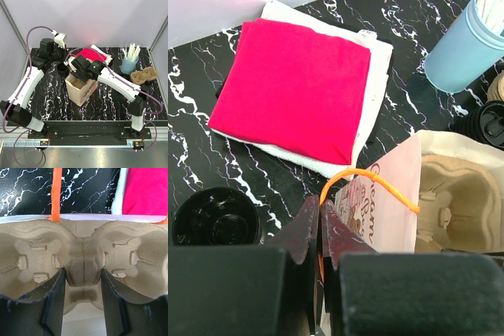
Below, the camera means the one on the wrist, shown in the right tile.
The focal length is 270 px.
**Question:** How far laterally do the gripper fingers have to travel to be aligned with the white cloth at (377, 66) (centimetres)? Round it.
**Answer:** 9 cm right

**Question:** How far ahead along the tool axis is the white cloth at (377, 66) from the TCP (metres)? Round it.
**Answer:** about 0.38 m

